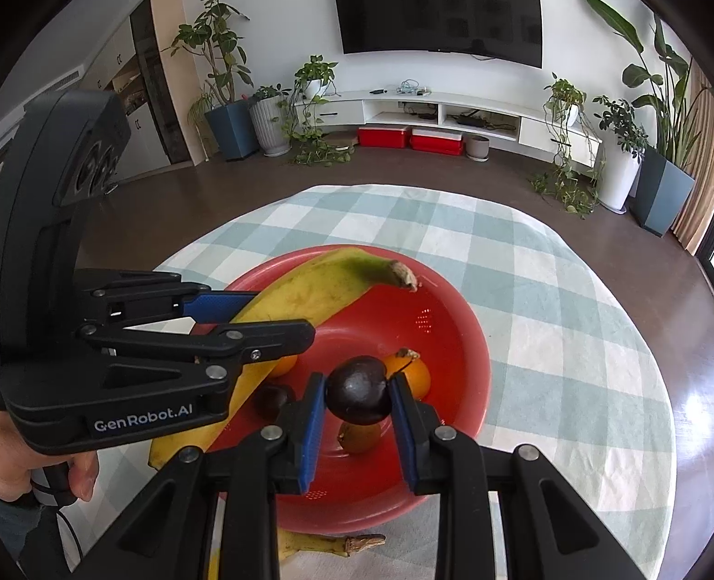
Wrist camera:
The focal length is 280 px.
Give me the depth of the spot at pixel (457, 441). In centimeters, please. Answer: Around 6.9 centimeters
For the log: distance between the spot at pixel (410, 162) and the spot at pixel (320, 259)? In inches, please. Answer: Around 67.2 inches
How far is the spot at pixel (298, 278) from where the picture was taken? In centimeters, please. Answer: Around 14.0 centimeters
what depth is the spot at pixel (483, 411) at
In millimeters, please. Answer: Around 121 millimeters
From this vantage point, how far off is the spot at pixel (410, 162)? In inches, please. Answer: Around 63.7 inches
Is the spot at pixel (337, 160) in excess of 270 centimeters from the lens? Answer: No
